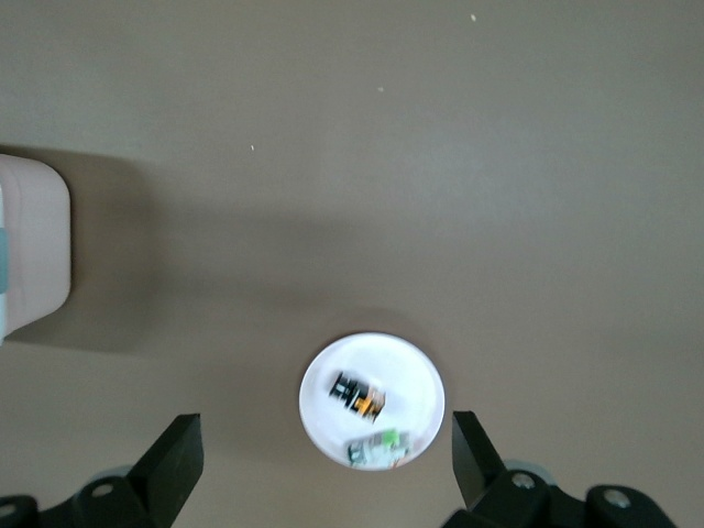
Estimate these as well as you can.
Along the camera's viewing axis, the white plate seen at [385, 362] is 54.2cm out.
To be in line with the white plate, the fingertips should slide 5.4cm to the right.
